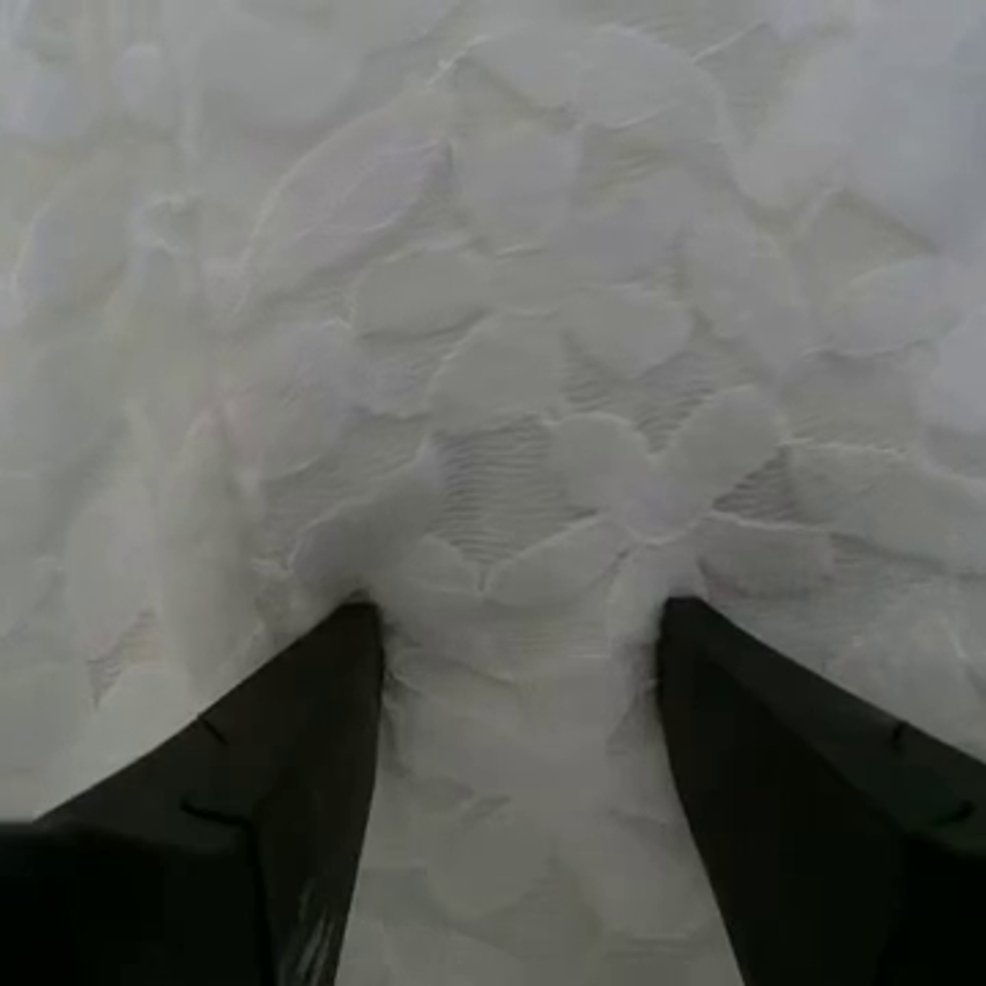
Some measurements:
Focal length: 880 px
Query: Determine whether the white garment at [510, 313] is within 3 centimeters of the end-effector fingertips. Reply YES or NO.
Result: NO
